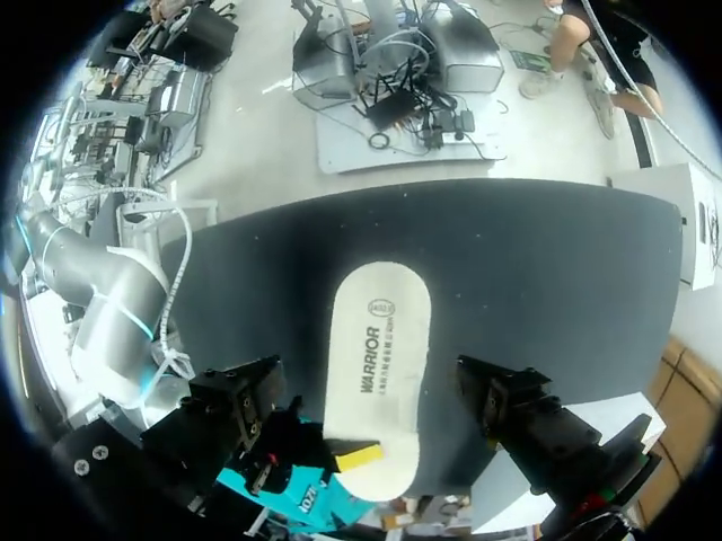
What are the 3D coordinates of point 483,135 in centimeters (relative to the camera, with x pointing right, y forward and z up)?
(44.4, 72.4, 55.0)

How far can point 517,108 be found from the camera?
0.70 meters

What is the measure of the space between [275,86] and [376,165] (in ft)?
2.85

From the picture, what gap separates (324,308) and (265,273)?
0.357 feet

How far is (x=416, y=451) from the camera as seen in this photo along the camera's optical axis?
0.524 ft

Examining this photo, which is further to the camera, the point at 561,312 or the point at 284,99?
the point at 284,99

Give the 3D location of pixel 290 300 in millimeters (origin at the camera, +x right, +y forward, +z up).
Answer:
(-116, 342, -33)

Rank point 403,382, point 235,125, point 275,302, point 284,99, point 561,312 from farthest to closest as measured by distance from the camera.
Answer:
point 235,125 > point 284,99 > point 275,302 > point 561,312 > point 403,382

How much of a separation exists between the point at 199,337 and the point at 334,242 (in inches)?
16.61

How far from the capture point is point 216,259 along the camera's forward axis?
368mm

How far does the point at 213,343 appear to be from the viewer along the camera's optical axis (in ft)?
1.41

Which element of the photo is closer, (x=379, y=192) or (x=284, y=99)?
(x=379, y=192)

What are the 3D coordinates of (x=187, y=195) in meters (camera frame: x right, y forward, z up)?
(-1.322, 1.296, 0.604)

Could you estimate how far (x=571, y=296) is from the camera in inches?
9.37

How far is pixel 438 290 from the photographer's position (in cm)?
28.5

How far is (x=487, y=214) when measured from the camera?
0.25 meters

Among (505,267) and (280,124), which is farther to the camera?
(280,124)

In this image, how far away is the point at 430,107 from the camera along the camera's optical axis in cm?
73.3

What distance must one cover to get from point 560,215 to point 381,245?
0.24 metres

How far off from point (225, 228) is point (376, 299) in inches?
13.03

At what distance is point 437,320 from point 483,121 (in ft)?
2.86

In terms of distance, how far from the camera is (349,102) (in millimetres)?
804

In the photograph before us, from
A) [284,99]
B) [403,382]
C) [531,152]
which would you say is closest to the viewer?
[403,382]
